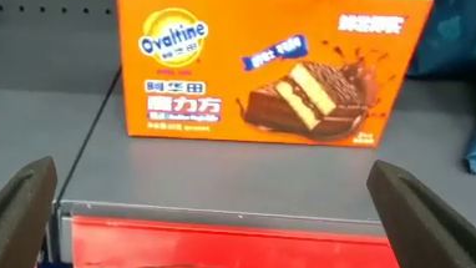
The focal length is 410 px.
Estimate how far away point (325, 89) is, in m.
0.276
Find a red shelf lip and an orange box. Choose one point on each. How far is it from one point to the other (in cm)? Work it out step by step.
Red shelf lip: pixel (140, 253), depth ≈ 24.1 cm
Orange box: pixel (267, 55), depth ≈ 25.8 cm
Difference across the image ≈ 14.6 cm
Depth difference = 25.8 - 24.1 = 1.7 cm
Distance = √(difference across the image² + depth difference²) = √(14.6² + 1.7²) = 14.7 cm
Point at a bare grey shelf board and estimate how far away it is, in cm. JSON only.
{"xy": [172, 180], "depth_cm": 26.1}
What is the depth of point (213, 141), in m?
0.297
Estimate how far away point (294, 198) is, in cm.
25.2
